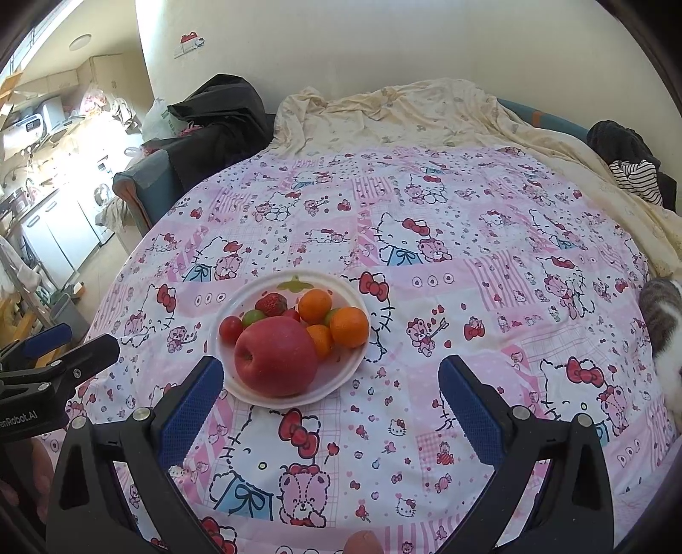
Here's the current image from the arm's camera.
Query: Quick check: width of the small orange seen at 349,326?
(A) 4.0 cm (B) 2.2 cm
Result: A
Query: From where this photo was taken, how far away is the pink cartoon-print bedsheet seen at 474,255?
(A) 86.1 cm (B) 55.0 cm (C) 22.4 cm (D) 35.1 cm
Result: D
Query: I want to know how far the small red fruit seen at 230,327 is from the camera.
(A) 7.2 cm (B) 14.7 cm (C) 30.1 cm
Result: C
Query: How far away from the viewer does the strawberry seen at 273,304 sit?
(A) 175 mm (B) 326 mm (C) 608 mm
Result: B
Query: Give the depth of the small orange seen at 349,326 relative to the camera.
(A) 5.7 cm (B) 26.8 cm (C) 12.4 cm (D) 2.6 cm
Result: B
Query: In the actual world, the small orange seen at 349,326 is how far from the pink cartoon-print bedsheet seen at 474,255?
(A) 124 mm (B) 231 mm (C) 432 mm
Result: B
